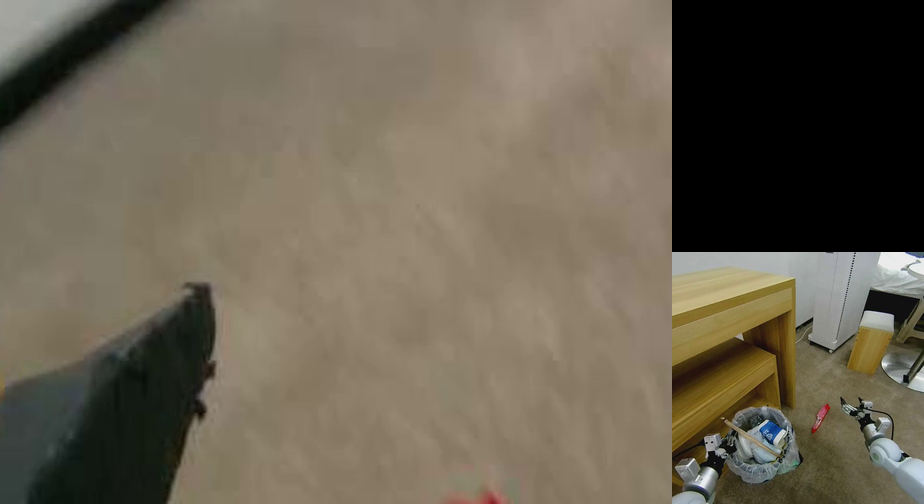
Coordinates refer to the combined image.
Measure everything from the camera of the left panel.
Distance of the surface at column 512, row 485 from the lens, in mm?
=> It's 445 millimeters away.
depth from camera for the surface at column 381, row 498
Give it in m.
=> 0.476 meters, roughly.
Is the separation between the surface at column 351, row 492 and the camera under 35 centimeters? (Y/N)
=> N.
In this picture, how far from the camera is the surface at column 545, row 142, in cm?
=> I'd say 65.3 centimeters.
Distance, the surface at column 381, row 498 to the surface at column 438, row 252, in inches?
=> Just about 7.1 inches.
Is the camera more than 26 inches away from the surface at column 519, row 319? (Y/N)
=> N.
